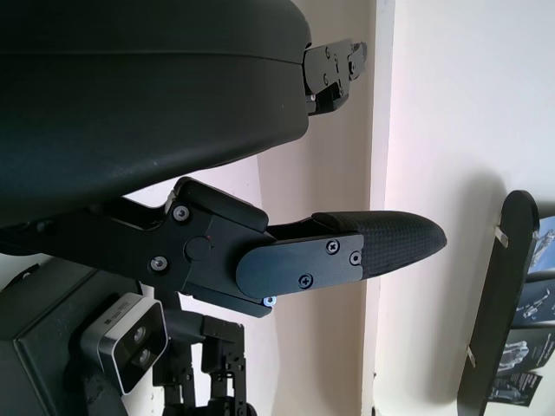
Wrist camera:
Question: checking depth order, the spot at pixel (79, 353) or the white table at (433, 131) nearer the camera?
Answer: The spot at pixel (79, 353).

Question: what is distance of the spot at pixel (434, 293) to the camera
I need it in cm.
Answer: 89.3 centimeters.

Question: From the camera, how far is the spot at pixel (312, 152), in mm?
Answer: 654 millimeters.

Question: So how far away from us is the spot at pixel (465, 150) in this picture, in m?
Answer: 0.713 meters.

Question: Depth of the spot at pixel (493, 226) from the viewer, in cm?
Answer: 79.5 centimeters.

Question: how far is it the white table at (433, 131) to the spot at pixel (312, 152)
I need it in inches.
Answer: 10.3 inches.

